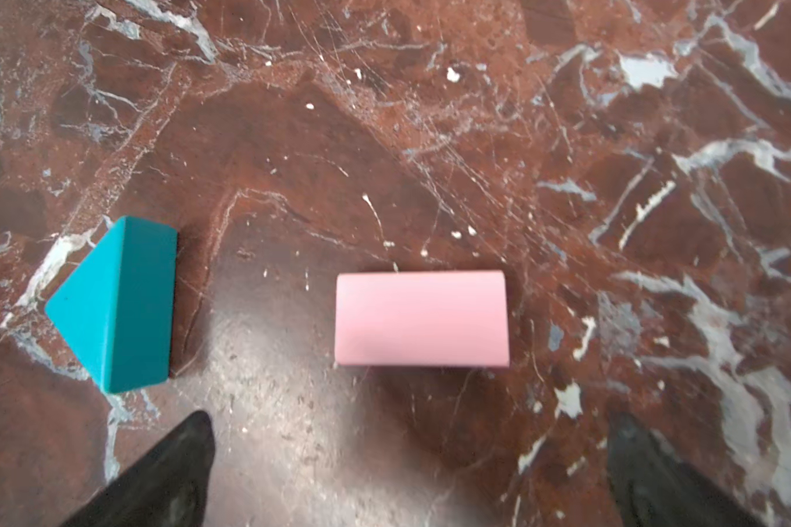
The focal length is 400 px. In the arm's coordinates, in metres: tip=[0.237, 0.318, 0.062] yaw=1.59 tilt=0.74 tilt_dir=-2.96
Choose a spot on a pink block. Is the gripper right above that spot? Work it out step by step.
Pink block: pixel (421, 319)
Spot straight below the gripper: (423, 390)
Offset right in the image: about 0.000 m
Offset up in the image: about 0.023 m
Image right, in the arm's axes = (cos(yaw), sin(yaw)) = (cos(1.59), sin(1.59)) = (-0.019, 1.000)
Image up, in the arm's axes = (-sin(yaw), cos(yaw)) = (-1.000, -0.019)
Move = offset right * image right + offset up * image up = 0.000 * (-0.019, 1.000) + 0.023 * (-1.000, -0.019) = (-0.023, 0.000) m
New position = tip + move = (0.237, 0.318) + (-0.023, 0.000) = (0.214, 0.318) m
Length of the move = sqrt((-0.023)^2 + 0.000^2) = 0.023 m
Lined up (within 0.02 m)? 0.023 >= 0.02, so no
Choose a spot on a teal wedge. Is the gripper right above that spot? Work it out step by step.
Teal wedge: pixel (115, 306)
Spot straight below the gripper: (423, 390)
Offset right in the image: about -0.105 m
Offset up in the image: about 0.028 m
Image right, in the arm's axes = (cos(yaw), sin(yaw)) = (cos(1.59), sin(1.59)) = (-0.019, 1.000)
Image up, in the arm's axes = (-sin(yaw), cos(yaw)) = (-1.000, -0.019)
Move = offset right * image right + offset up * image up = -0.105 * (-0.019, 1.000) + 0.028 * (-1.000, -0.019) = (-0.026, -0.106) m
New position = tip + move = (0.237, 0.318) + (-0.026, -0.106) = (0.211, 0.212) m
Length of the move = sqrt((-0.026)^2 + (-0.106)^2) = 0.109 m
Lined up (within 0.02 m)? 0.109 >= 0.02, so no
